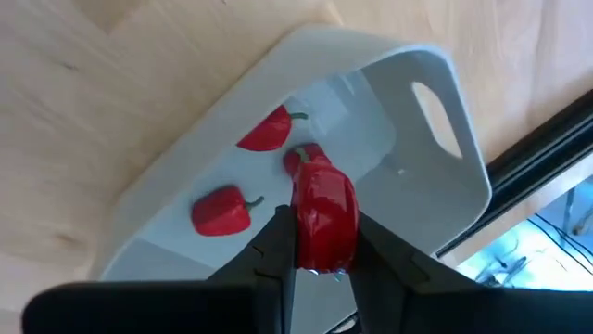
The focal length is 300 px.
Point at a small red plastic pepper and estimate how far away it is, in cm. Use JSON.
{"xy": [220, 218], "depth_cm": 18.3}
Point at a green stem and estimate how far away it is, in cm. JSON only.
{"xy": [250, 204], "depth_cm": 20.9}
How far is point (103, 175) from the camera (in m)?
0.167
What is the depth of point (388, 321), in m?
0.070
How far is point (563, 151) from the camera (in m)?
0.303
